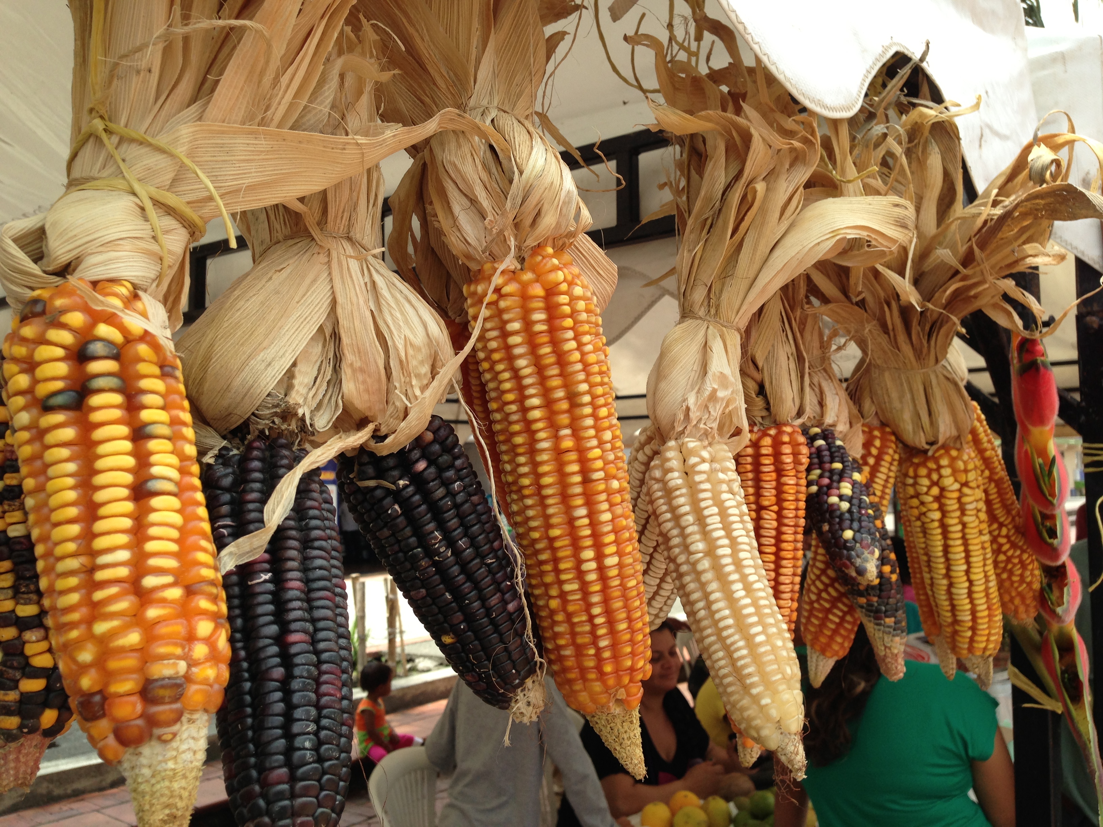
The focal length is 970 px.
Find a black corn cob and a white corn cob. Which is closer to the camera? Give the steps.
Black corn cob: pixel (446, 556), depth ≈ 39.7 cm
White corn cob: pixel (730, 594), depth ≈ 46.9 cm
Comparison: 39.7 < 46.9
Closer to the camera: black corn cob
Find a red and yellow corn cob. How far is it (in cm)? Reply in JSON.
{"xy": [566, 485], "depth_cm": 42.2}
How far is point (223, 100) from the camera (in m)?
0.34
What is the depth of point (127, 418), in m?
0.31
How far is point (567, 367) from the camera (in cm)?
42.7
